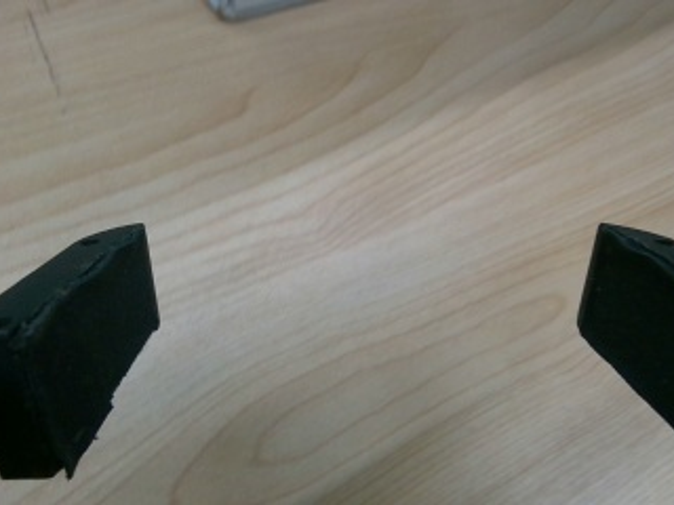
depth gap the spot at pixel (177,299) vs the spot at pixel (380,482) (cm)	2.3
the spot at pixel (409,337) camera distance (cm)	14.0
the spot at pixel (428,459) ↔ the spot at pixel (177,299) distance (cm)	8.7
sensor-to-spot at pixel (186,139) distance (cm)	17.5
true distance the spot at pixel (409,337) to the spot at pixel (380,482) (cm)	4.2
the spot at pixel (592,438) distance from lens (cm)	12.8
